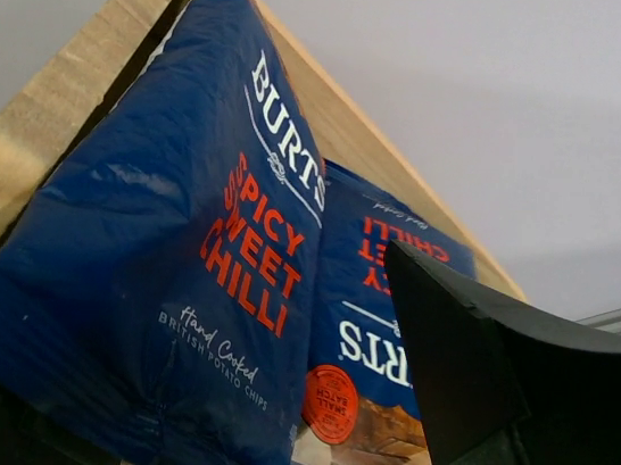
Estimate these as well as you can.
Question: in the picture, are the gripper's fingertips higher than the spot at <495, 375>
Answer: Yes

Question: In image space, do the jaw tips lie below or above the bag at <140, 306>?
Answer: Above

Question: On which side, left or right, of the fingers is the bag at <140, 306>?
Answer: Left

